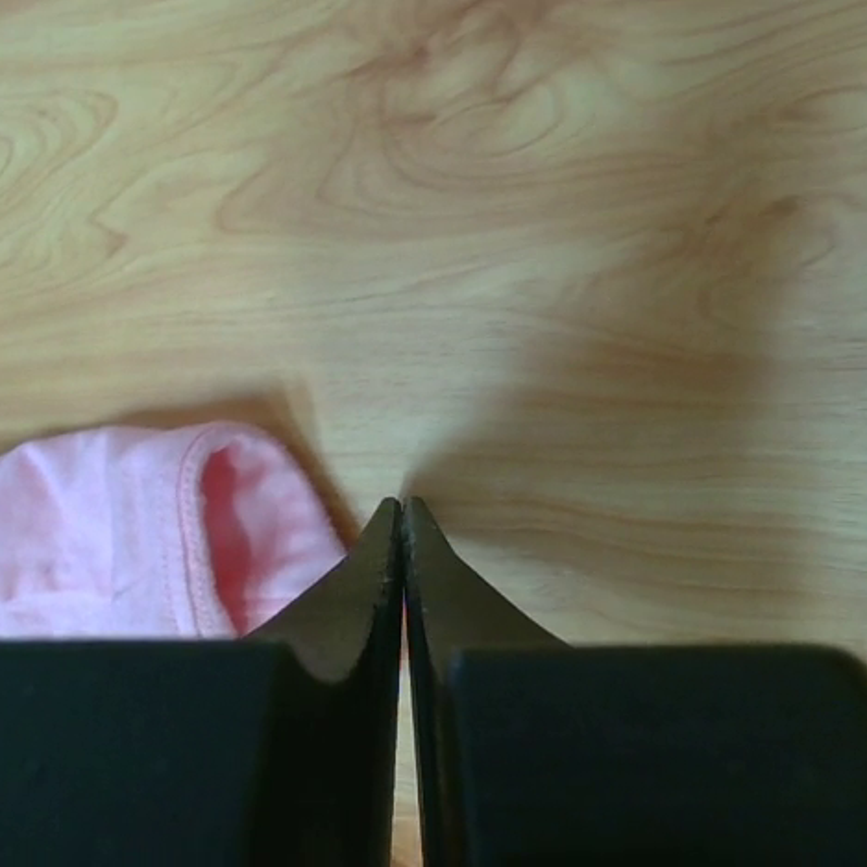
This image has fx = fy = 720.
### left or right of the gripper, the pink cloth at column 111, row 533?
Going by the photo, left.

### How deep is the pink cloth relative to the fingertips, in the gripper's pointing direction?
Roughly 0.7 cm ahead of the tips.

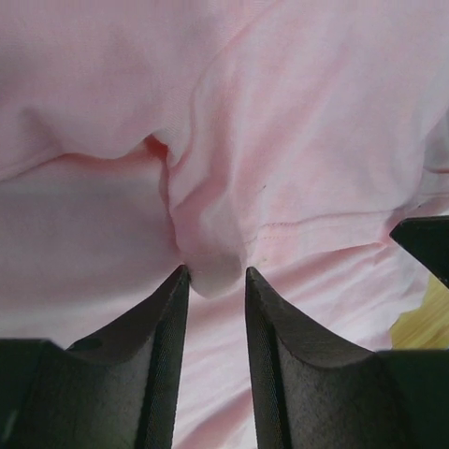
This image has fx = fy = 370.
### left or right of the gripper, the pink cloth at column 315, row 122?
Going by the photo, right.

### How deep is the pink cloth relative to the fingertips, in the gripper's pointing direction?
Roughly 5.7 cm ahead of the tips.

